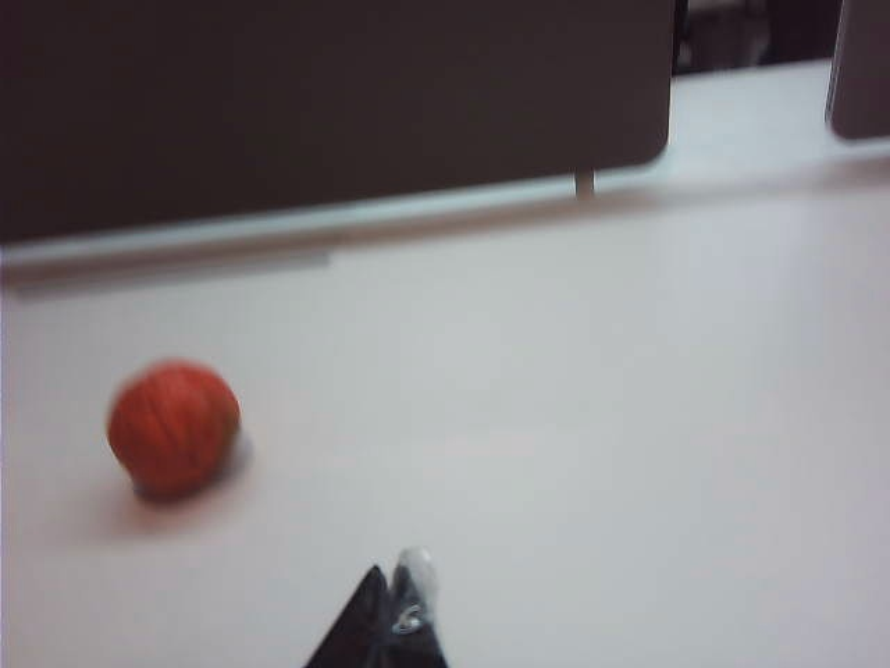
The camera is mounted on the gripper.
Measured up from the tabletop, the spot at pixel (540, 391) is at 0.000 metres.
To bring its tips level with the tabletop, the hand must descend 0.179 metres.
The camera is 0.256 metres above the tabletop.
